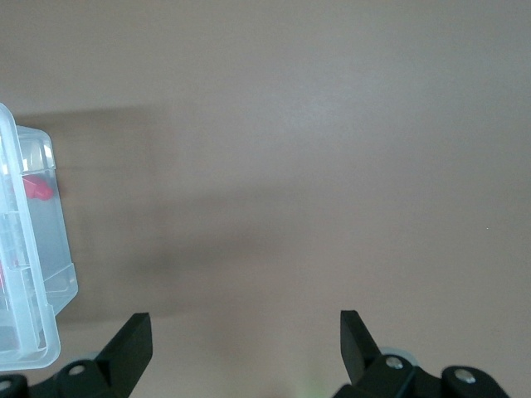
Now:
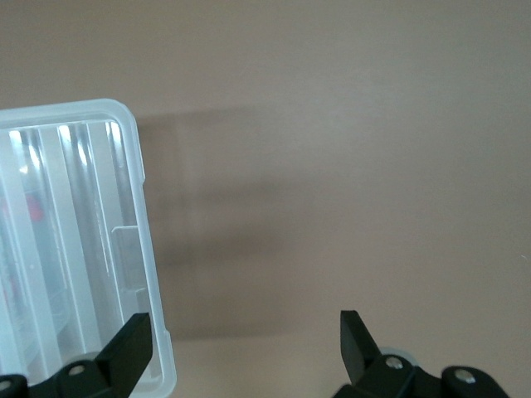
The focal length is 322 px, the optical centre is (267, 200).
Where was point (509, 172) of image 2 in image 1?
[475, 151]
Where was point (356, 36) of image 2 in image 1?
[337, 26]
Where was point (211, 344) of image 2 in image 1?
[206, 314]
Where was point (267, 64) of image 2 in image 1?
[256, 51]
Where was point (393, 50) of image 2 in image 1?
[371, 40]
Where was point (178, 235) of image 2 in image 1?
[174, 212]
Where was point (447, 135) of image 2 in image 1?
[420, 117]
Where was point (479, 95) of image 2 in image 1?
[447, 81]
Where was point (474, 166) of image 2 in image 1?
[444, 145]
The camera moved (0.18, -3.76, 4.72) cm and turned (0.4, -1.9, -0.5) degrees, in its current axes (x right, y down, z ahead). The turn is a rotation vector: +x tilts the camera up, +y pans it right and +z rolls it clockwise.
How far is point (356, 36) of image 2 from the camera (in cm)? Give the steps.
In image 1: (337, 26)
Lens distortion: small
Corrected for the turn = (337, 26) rotated by (-0.4, 1.9, 0.5) degrees = (350, 28)
Disparity in y = 28 - 36 = -8 px, too small to triangulate
Estimated depth ≈ 50.7 cm
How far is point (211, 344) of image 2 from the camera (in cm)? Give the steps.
In image 1: (206, 314)
Lens distortion: small
Corrected for the turn = (206, 314) rotated by (-0.4, 1.9, 0.5) degrees = (216, 315)
Disparity in y = 315 - 344 = -29 px
Pixels from centre = 315 - 200 = 115 px
Depth = (focal length · move down - pixels from centre · move ahead) / disparity = (322 · (-3.76) - 115 · 4.72) / (-29) = (-1210.72 - 542.8) / (-29) = -1753.52 / (-29) = 60.5 cm
